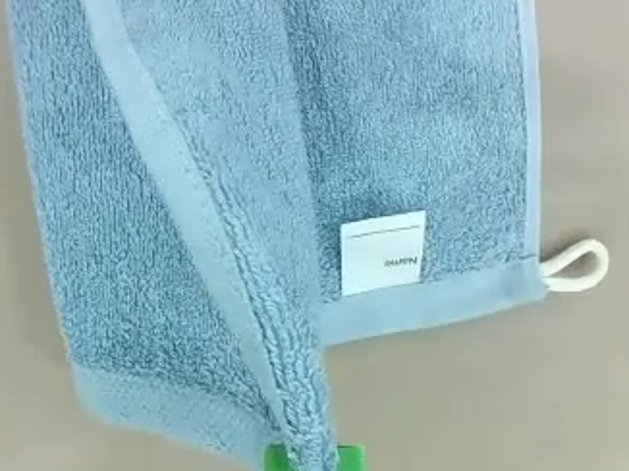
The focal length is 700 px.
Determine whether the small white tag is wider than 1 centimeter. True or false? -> true
